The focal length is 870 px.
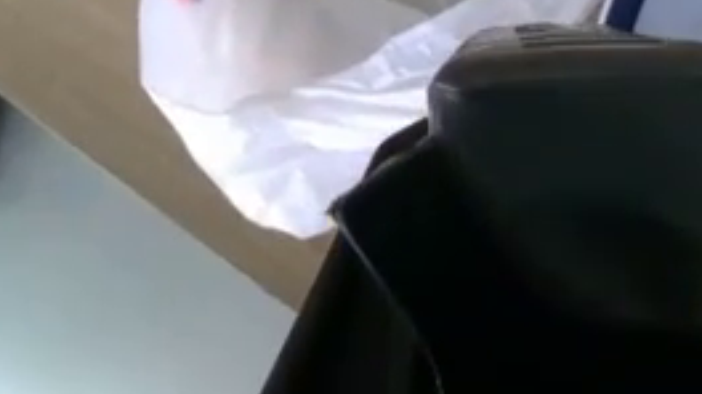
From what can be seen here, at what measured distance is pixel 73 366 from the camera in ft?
5.72

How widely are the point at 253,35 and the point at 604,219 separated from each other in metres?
0.37

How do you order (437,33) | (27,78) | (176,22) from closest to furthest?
(437,33) < (176,22) < (27,78)

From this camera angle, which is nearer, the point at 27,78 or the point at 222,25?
the point at 222,25

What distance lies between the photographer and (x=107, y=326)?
67.11 inches

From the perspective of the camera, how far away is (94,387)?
5.586 feet

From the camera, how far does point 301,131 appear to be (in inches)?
14.40

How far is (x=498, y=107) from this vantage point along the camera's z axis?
0.09 metres

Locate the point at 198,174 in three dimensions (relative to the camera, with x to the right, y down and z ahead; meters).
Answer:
(-0.082, -0.013, 0.507)

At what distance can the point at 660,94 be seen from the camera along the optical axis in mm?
87

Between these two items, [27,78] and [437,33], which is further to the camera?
[27,78]

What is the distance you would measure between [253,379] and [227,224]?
1033 mm

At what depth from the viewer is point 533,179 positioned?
0.09 meters

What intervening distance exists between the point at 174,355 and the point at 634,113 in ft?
5.15

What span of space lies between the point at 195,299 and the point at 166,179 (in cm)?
108.9

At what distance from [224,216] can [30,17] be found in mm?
232

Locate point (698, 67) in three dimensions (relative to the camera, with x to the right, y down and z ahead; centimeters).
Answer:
(3.7, -1.4, 8.7)

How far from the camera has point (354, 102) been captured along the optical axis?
0.35 meters

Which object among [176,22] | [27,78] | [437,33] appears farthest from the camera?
[27,78]

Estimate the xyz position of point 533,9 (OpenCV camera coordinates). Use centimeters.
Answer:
(6.8, -7.0, 31.6)

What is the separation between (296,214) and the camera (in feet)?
1.33
